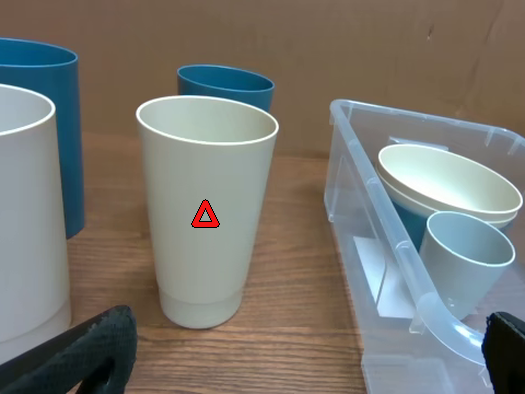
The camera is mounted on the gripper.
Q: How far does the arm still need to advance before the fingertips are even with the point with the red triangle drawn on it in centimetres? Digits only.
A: 12.4
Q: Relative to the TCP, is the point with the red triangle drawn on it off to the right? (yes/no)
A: No.
